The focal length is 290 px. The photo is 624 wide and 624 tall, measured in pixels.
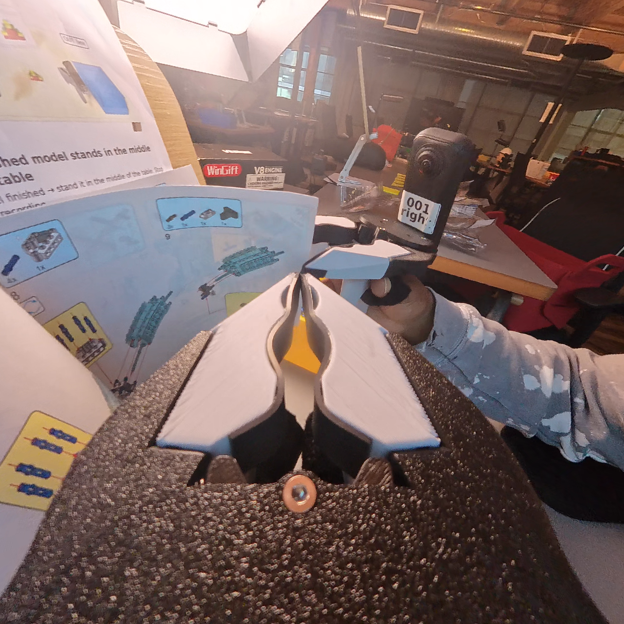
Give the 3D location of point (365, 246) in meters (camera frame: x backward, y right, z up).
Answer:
(-0.212, 0.038, 0.048)

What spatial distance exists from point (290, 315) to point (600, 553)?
481 mm

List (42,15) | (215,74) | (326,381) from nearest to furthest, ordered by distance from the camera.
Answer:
1. (326,381)
2. (42,15)
3. (215,74)

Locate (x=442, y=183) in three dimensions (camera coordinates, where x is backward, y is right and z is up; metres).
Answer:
(-0.243, 0.107, 0.107)

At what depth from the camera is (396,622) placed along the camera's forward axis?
4.0 cm

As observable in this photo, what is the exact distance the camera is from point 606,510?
0.36 meters

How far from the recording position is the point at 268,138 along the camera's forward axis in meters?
0.58

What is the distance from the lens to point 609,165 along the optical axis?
4.24m

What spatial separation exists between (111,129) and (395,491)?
9.14 inches

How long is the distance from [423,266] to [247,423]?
0.19m

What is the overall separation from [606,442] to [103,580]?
0.39 metres

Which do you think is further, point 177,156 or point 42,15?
point 177,156

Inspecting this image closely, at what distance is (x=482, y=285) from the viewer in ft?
2.37

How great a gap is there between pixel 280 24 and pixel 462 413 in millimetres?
540

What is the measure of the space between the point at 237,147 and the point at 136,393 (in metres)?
0.57

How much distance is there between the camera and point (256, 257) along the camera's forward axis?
16.7cm

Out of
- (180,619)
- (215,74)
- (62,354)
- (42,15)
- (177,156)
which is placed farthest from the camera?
(215,74)

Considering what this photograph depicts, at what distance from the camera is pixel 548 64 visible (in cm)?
498.3

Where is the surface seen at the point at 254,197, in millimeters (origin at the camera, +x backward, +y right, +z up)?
(-148, -29, 59)

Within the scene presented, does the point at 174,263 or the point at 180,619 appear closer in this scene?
the point at 180,619

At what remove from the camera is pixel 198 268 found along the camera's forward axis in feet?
0.51

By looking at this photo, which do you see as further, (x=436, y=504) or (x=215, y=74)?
(x=215, y=74)

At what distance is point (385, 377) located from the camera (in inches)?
3.19
